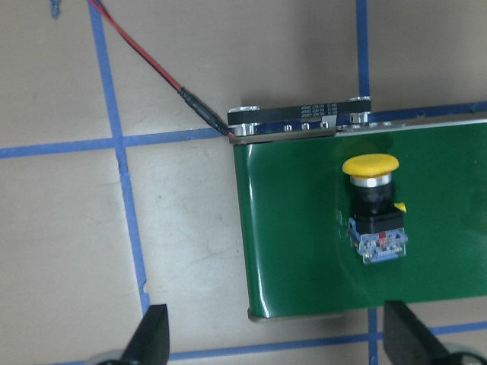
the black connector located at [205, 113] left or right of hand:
left
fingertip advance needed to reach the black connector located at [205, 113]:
18 cm
